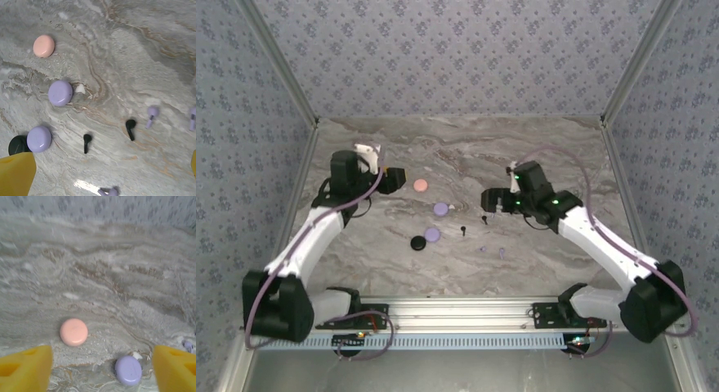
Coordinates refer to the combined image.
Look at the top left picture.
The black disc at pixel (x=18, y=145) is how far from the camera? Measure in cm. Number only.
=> 31.8
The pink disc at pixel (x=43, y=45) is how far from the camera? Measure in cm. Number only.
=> 33.8
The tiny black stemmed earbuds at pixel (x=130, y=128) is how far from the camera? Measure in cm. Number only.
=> 24.0
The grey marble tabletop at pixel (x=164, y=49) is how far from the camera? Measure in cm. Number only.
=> 24.5
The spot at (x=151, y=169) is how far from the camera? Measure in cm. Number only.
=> 22.3
